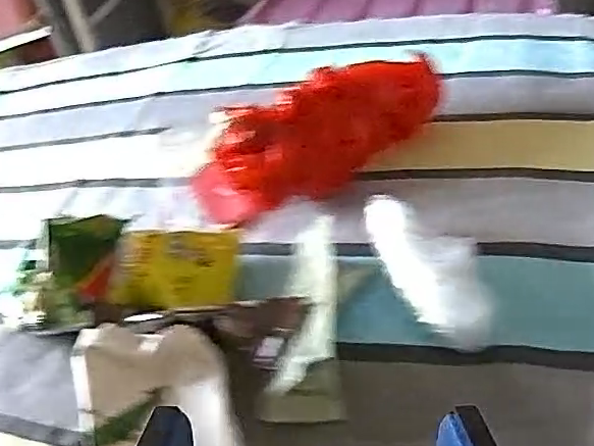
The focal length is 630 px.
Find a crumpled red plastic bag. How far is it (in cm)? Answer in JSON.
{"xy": [324, 138], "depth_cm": 25.8}
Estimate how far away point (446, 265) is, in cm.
20.0
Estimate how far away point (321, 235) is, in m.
0.23
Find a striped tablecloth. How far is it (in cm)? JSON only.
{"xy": [518, 152], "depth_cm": 28.0}
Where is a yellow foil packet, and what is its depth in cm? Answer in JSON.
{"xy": [183, 262], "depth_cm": 23.5}
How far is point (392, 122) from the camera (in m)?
0.29
